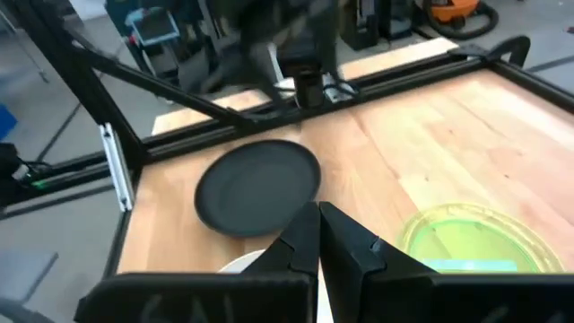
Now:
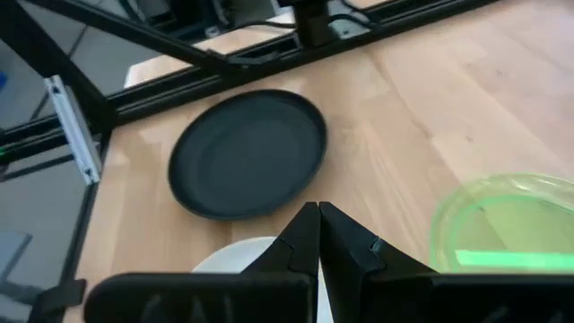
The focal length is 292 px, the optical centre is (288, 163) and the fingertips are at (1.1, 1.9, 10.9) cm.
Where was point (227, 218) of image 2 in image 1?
[241, 235]
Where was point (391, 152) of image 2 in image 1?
[369, 189]
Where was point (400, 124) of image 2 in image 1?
[376, 168]
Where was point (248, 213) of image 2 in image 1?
[258, 232]
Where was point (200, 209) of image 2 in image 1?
[220, 228]
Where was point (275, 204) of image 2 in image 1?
[279, 226]
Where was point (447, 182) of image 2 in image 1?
[409, 210]
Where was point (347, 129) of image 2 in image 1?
[336, 171]
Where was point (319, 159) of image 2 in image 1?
[314, 192]
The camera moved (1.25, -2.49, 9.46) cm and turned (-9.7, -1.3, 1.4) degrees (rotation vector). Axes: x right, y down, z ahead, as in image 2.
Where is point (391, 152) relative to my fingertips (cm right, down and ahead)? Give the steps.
Same point in image 1: (369, 189)
Lens distortion: small
Corrected for the turn = (369, 189) rotated by (9.7, 1.3, -1.4) degrees = (376, 137)
Parallax in x = 376 − 391 = -15 px
Pixels from centre = 376 − 288 = 88 px
Depth = (focal length × move right − pixels from centre × move ahead) / parallax = (292 × 1.25 − 88 × 9.46) / (-15) = (365 − 832.48) / (-15) = -467.48 / (-15) = 31.2 cm
Right of the camera = (x − centre x) × depth / focal length = (391 − 288) × 31.2 / 292 = 11.0 cm
Down from the camera = (y − centre y) × depth / focal length = (152 − 163) × 31.2 / 292 = -1.2 cm
From the fingertips = (right, down, depth) − fingertips = (11.0, -1.2, 31.2) − (1.1, 1.9, 10.9) = (9.9, -3.1, 20.3) cm
Between the fingers? no
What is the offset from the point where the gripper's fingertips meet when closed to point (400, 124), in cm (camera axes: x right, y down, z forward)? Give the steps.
Same point in image 1: (376, 168)
Lens distortion: small
Corrected for the turn = (376, 168) rotated by (9.7, 1.3, -1.4) degrees = (384, 116)
Parallax in x = 384 − 400 = -16 px
Pixels from centre = 384 − 288 = 96 px
Depth = (focal length × move right − pixels from centre × move ahead) / parallax = (292 × 1.25 − 96 × 9.46) / (-16) = (365 − 908.16) / (-16) = -543.16 / (-16) = 33.9 cm
Right of the camera = (x − centre x) × depth / focal length = (400 − 288) × 33.9 / 292 = 13.0 cm
Down from the camera = (y − centre y) × depth / focal length = (124 − 163) × 33.9 / 292 = -4.5 cm
From the fingertips = (right, down, depth) − fingertips = (13.0, -4.5, 33.9) − (1.1, 1.9, 10.9) = (11.9, -6.4, 23.0) cm
Between the fingers? no
